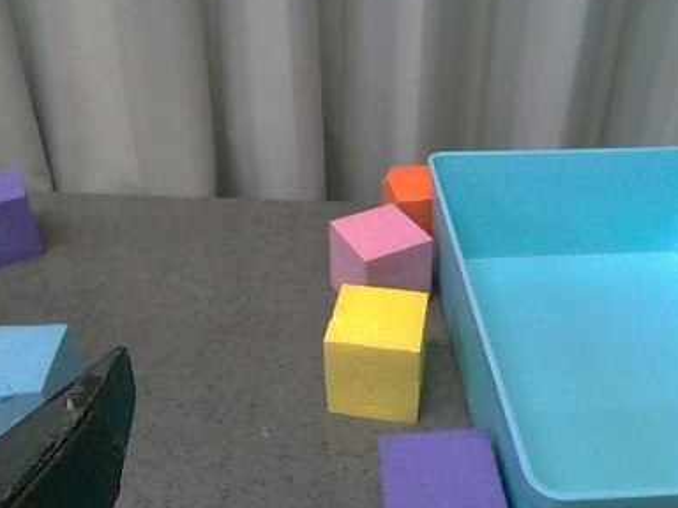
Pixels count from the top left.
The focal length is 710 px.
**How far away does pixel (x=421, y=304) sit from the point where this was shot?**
45.7 centimeters

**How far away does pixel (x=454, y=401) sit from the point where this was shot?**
47.3 centimeters

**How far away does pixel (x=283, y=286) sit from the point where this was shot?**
58.5 centimeters

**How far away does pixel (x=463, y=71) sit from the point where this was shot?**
68.2 centimeters

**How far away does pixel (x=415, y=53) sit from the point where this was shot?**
62.9 centimeters

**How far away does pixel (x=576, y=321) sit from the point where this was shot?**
53.4 centimeters

